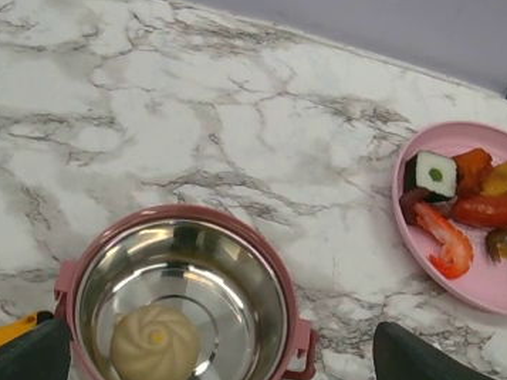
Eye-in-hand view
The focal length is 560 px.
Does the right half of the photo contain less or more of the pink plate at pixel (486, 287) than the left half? more
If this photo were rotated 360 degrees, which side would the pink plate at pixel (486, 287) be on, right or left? right
